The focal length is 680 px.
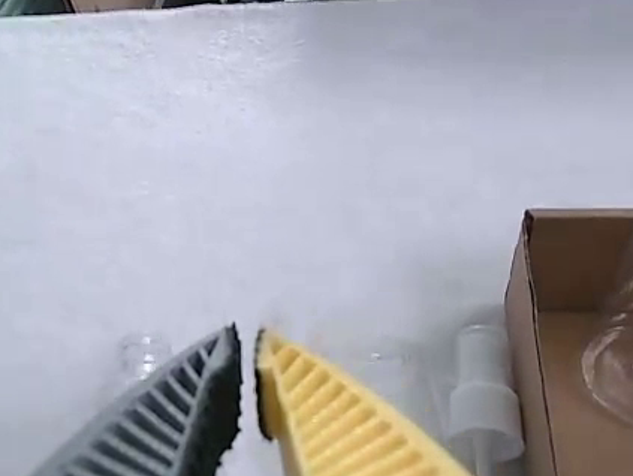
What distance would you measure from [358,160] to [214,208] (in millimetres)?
78

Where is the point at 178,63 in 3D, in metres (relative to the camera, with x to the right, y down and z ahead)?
(-0.082, -0.103, 0.395)

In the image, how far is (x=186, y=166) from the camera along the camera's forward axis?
0.34m

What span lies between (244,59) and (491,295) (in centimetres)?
20.3

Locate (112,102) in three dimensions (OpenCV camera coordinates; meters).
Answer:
(-0.115, -0.077, 0.376)

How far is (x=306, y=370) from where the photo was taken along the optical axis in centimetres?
12.6

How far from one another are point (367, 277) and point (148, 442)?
8.05 inches

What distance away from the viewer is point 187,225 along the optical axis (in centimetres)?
32.0

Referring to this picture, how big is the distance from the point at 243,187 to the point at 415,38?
15.4 cm

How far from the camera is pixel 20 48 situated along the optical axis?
0.40m

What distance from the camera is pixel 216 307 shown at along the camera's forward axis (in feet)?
0.93

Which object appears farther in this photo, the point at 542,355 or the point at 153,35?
the point at 153,35

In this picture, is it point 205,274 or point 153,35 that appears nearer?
point 205,274

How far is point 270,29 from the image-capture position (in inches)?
16.40

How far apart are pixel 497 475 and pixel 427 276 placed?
9.4cm

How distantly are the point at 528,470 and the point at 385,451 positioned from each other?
140mm

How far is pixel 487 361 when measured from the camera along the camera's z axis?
251mm

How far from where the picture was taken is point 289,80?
387 millimetres

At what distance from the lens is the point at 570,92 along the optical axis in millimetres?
380

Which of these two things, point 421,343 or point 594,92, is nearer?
point 421,343

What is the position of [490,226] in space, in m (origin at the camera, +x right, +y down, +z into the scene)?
(0.079, -0.005, 0.318)
